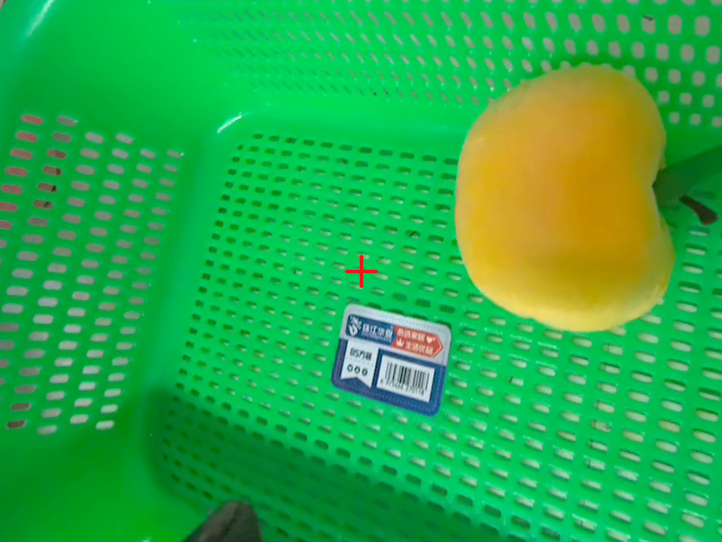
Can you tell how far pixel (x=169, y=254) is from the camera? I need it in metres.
0.315 m
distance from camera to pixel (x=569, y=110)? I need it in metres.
0.144 m
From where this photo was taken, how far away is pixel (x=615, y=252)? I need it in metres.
0.138 m
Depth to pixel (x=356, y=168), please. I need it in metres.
0.265 m
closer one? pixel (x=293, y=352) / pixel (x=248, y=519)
pixel (x=248, y=519)
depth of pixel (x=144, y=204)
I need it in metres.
0.305 m
